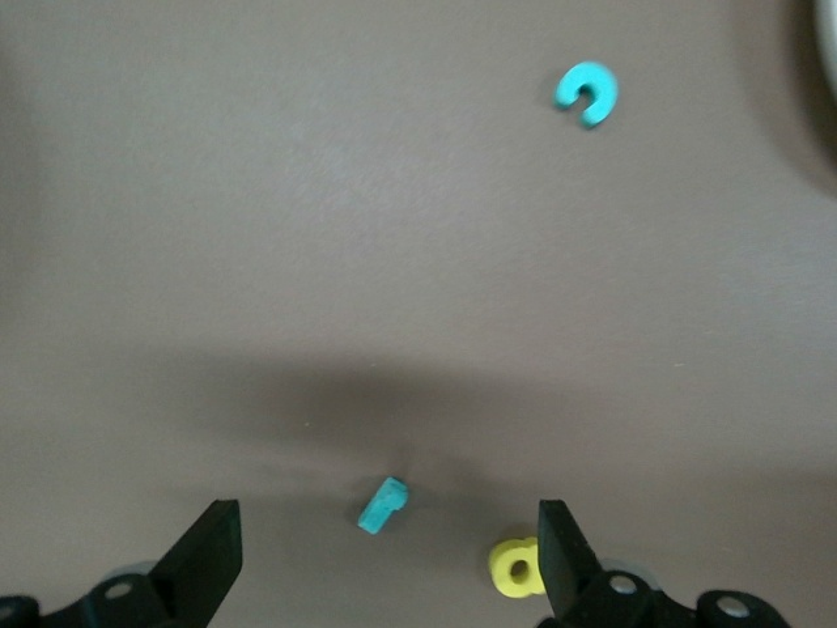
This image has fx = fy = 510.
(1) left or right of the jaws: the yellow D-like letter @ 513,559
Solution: right
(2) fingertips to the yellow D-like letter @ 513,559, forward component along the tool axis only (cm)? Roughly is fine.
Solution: 6 centimetres
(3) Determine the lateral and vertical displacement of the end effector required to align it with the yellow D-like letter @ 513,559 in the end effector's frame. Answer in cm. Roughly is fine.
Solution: right: 5 centimetres, down: 5 centimetres
